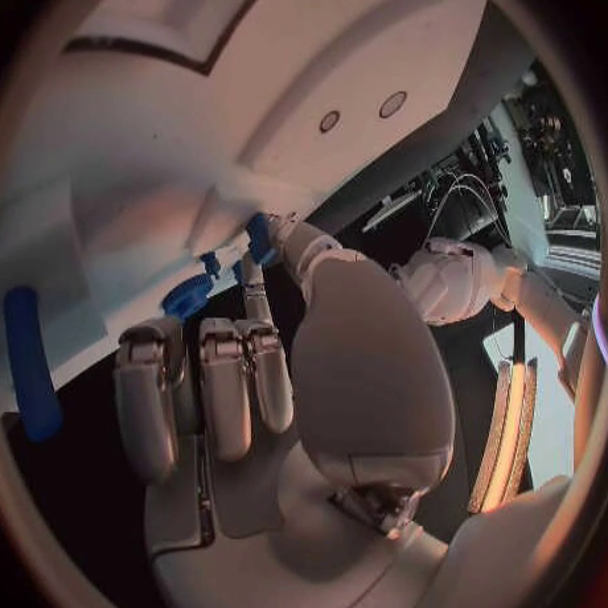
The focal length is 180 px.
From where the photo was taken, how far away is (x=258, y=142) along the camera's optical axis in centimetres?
6.7

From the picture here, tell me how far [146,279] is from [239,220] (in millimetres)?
79

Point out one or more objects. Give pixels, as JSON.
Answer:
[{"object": "blue cylinder", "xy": [31, 362]}]

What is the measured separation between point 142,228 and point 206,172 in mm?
40

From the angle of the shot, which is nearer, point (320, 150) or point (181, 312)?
point (320, 150)

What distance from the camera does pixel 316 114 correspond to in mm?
65

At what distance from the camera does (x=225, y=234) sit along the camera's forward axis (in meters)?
0.119

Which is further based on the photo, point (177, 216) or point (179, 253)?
point (179, 253)

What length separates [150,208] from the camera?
58 millimetres

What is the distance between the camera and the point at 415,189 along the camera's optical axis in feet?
3.677

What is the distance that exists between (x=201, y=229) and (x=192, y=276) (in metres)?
0.084

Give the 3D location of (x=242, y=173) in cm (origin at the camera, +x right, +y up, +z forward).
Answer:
(-3.2, 5.6, 8.1)

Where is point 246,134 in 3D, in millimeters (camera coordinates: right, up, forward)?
(-25, 60, 62)

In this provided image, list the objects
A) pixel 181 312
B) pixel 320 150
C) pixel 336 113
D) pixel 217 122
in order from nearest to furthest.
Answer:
pixel 217 122, pixel 336 113, pixel 320 150, pixel 181 312

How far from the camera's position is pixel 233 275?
10.24 inches

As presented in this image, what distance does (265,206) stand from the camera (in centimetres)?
12.4

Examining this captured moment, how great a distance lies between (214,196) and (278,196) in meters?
0.054

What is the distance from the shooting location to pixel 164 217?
0.229 ft
